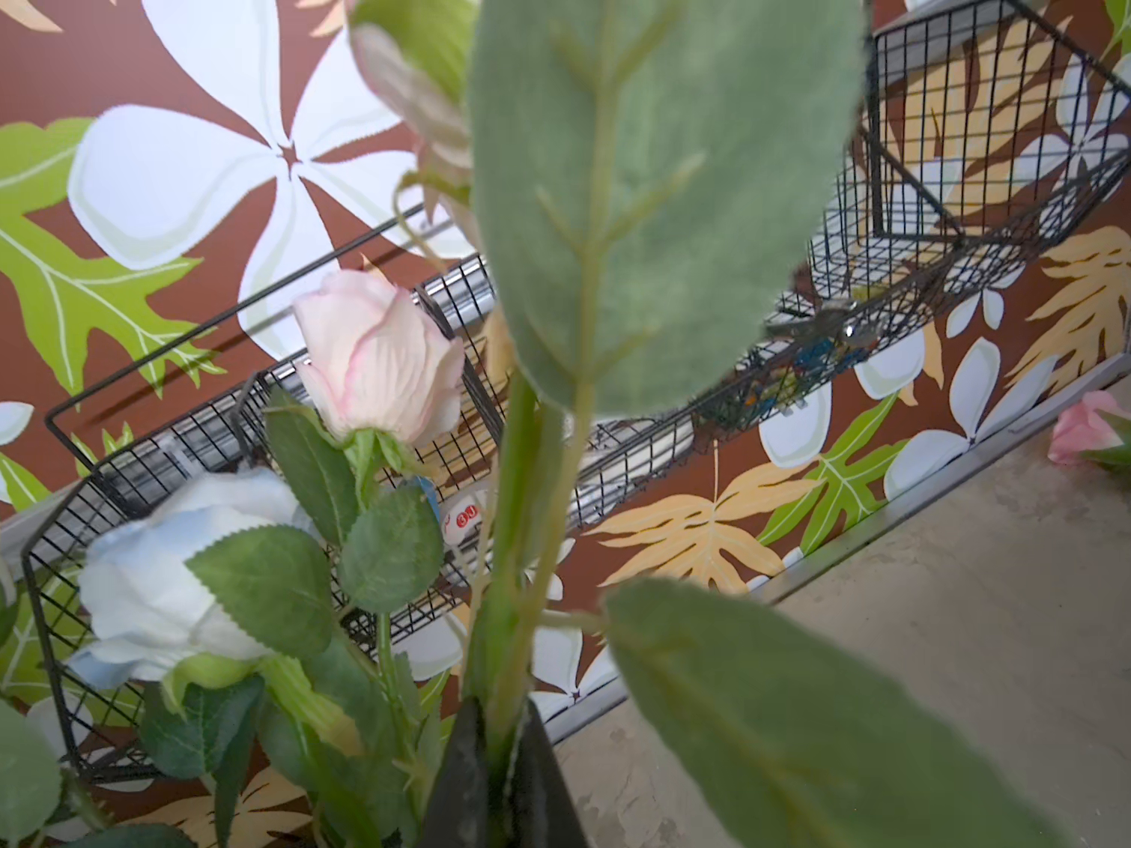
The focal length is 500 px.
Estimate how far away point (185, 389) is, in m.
0.32
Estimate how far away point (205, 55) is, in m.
0.27
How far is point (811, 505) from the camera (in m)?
0.52
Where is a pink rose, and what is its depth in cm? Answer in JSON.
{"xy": [381, 369], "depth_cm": 18.0}
